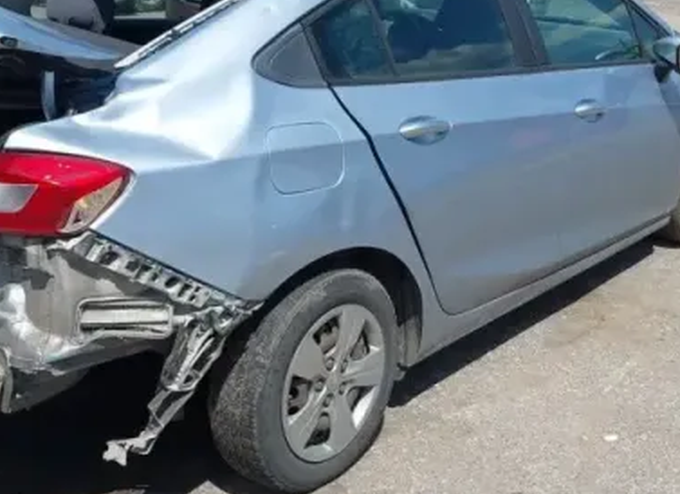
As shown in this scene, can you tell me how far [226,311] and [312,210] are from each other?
383 mm

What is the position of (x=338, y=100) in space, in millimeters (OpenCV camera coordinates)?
(-5, -437, 3345)

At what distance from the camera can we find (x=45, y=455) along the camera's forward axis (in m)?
3.74

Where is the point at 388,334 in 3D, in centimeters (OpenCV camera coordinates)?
(16, 28, 362)

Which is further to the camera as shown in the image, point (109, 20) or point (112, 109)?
point (109, 20)

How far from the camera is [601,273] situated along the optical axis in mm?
5440

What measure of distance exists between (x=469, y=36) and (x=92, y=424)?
186 cm

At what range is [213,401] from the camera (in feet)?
10.8

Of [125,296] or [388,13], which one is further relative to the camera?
[388,13]

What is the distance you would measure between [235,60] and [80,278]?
74 cm

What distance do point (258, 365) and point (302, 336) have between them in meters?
0.16

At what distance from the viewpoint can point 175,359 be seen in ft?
10.1

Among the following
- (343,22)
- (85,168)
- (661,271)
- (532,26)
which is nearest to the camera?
(85,168)

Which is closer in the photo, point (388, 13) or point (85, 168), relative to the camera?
point (85, 168)

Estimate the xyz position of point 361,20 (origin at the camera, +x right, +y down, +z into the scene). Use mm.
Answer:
(68, -714, 3534)

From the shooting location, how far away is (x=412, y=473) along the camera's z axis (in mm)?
3665

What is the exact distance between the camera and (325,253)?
10.8 ft

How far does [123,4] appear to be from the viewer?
403cm

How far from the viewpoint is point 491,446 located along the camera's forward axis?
151 inches

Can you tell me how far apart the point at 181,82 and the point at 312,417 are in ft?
3.59

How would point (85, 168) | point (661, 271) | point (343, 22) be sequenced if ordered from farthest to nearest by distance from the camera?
point (661, 271) → point (343, 22) → point (85, 168)

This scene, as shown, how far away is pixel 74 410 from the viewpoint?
13.1 ft

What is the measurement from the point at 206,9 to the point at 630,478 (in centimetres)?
199
